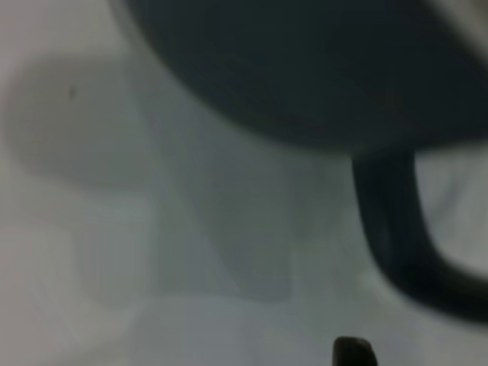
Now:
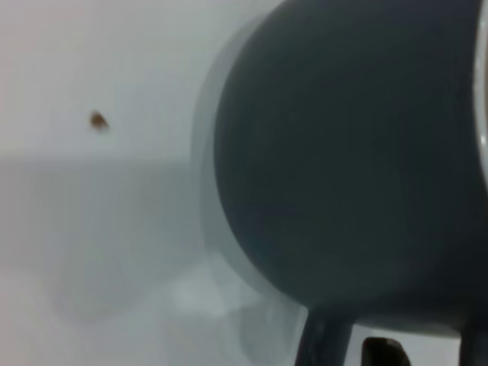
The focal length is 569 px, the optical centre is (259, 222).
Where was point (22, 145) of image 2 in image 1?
out of view
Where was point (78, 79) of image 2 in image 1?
out of view
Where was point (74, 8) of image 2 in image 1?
out of view
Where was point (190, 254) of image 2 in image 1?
out of view
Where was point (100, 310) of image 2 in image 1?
out of view
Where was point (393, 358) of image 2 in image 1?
on the gripper
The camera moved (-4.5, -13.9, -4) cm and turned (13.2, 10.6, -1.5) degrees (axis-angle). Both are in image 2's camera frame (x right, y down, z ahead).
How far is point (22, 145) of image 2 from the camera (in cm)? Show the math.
Match in image 1: out of view, so can't triangulate
Depth ~ 14.5 cm
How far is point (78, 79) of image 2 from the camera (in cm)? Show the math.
Match in image 1: out of view, so can't triangulate
Depth ~ 15.2 cm
